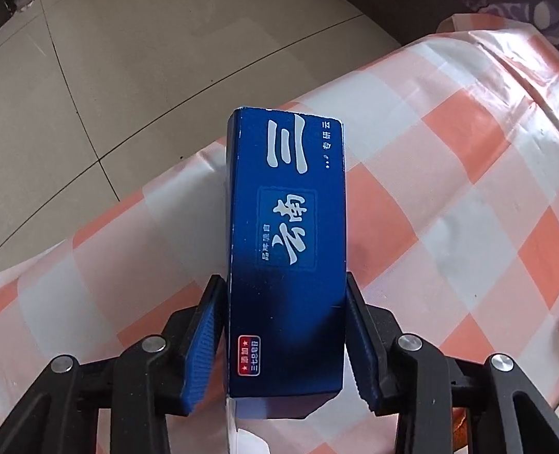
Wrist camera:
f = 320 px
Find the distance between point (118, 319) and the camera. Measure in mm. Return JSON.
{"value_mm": 150}

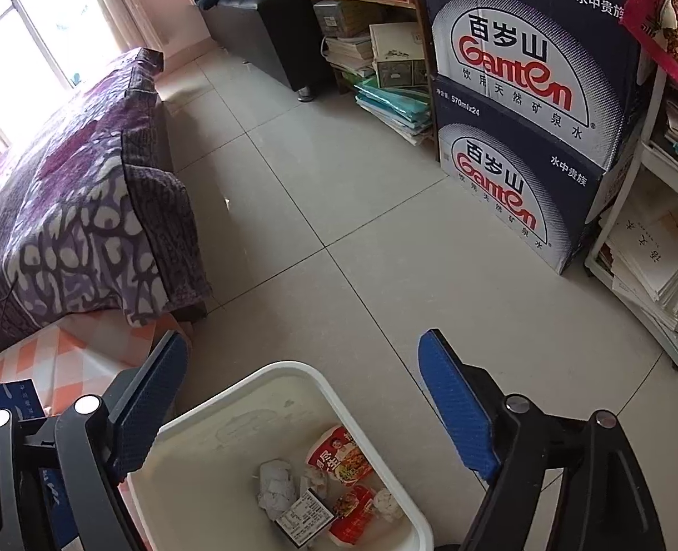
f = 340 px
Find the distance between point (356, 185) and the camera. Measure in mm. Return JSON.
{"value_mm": 767}

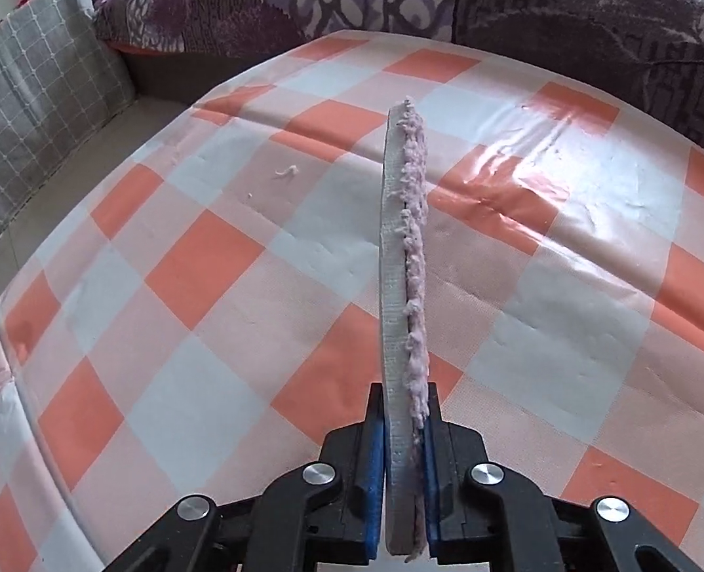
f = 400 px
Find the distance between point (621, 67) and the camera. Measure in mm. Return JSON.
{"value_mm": 226}

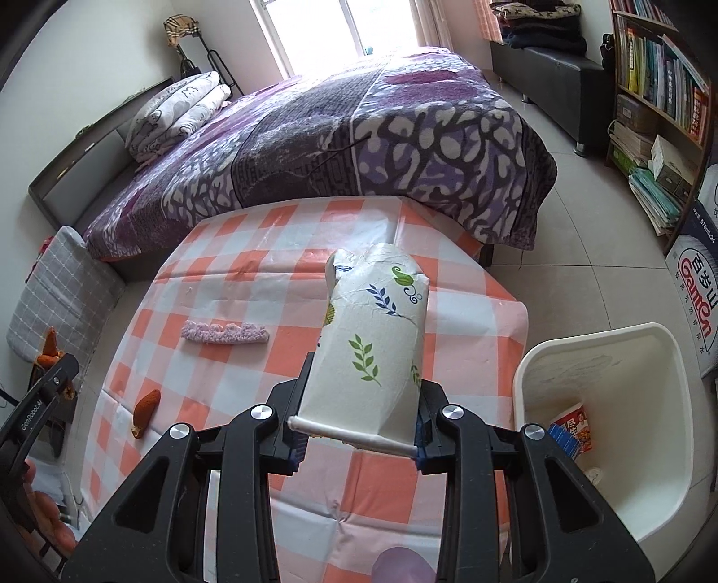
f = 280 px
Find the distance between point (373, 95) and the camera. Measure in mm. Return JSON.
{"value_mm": 473}

